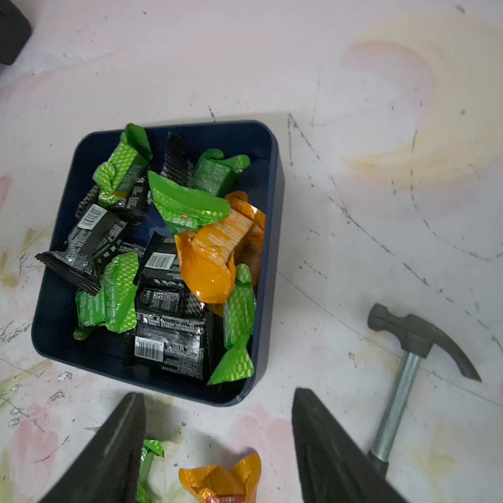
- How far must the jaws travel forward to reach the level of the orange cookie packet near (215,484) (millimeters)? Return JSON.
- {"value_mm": 43}
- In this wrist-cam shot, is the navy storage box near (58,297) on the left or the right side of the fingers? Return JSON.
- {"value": "left"}
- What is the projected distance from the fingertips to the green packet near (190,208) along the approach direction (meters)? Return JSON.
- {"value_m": 0.136}
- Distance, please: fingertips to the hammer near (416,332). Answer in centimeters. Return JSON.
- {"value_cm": 15.8}
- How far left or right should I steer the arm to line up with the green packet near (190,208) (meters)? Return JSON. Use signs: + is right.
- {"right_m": -0.020}
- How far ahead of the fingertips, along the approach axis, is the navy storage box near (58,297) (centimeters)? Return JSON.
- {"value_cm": 14.3}
